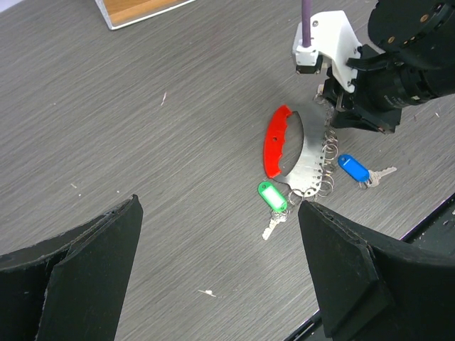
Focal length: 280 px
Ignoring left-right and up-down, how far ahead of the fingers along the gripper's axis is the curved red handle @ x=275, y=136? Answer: about 8.6 in
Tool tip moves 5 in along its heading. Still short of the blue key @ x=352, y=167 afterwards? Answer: yes
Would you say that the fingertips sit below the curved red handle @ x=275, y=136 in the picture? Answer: yes
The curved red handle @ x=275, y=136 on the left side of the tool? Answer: no
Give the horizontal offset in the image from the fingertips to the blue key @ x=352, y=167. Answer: right by 7.2 in
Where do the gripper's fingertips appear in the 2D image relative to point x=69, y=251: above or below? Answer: above
